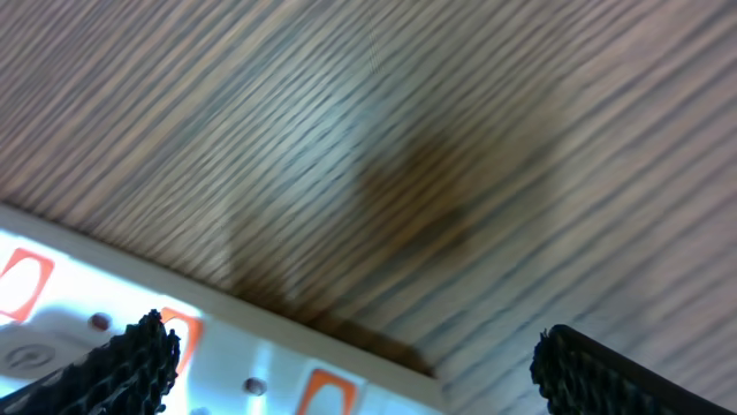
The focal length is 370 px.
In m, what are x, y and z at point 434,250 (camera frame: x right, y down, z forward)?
(0.024, 0.016, 0.131)

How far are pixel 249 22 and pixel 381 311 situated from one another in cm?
11.1

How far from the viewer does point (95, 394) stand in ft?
0.214

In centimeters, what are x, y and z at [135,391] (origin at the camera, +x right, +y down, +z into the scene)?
(-4.8, 3.9, 7.8)

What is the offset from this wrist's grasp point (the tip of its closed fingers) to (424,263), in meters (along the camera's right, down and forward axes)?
(0.021, -0.015, 0.037)

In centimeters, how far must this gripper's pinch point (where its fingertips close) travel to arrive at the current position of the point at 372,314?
4.1

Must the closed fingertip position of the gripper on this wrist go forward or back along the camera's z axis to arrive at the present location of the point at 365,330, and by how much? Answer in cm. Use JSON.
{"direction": "forward", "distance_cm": 4.2}

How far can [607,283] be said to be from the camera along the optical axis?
128 millimetres

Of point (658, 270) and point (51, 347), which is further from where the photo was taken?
point (658, 270)

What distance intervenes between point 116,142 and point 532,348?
0.169 meters

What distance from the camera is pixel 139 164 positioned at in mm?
136

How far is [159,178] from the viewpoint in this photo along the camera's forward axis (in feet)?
0.448

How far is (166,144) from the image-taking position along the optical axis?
13.5 cm

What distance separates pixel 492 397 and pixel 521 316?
32 mm

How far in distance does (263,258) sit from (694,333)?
0.154 metres

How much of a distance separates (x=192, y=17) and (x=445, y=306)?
0.134 metres

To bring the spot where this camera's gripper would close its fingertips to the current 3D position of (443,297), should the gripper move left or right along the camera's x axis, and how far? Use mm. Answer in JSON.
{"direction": "right", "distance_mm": 28}

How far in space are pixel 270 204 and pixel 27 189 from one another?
3.76 inches

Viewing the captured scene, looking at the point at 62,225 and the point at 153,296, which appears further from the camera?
the point at 62,225

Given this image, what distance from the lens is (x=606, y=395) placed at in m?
0.074

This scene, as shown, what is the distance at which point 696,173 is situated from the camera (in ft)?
0.399

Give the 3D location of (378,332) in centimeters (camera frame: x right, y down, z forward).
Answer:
(0.5, 4.6, 13.7)

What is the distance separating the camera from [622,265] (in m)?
0.127

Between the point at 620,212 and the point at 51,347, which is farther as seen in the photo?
the point at 620,212

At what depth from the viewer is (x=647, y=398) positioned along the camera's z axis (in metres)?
0.063
